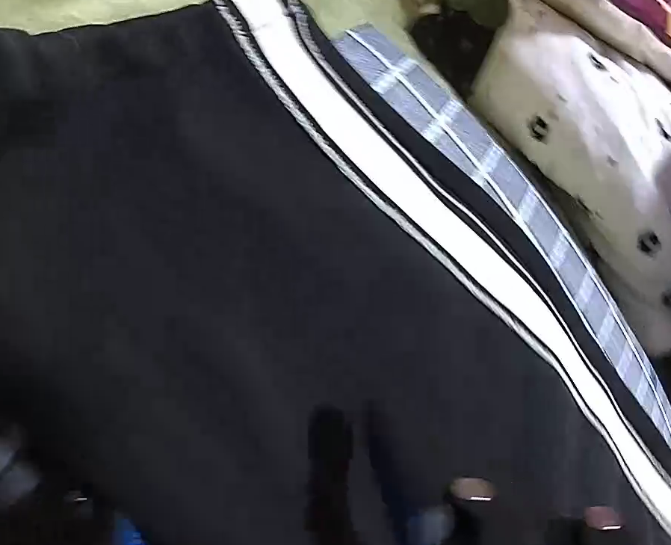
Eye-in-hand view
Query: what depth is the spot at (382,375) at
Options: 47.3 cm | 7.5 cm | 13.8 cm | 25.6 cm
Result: 13.8 cm
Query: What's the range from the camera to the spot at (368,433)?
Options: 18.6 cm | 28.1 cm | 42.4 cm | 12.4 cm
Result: 12.4 cm
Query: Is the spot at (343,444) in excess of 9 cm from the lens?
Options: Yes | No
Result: Yes
